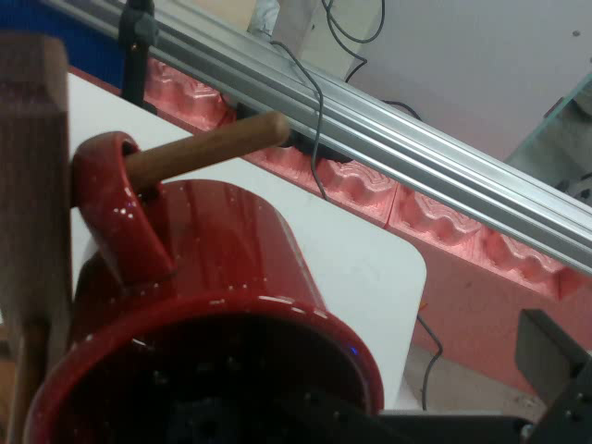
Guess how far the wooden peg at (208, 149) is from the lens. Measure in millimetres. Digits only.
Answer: 150
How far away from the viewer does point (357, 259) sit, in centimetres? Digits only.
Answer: 50.7
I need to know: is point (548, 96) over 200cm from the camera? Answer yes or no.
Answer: No.
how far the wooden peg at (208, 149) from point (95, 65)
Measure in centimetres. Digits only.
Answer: 73.3
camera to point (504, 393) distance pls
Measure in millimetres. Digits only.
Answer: 1180
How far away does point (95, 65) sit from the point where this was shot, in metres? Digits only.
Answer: 0.803
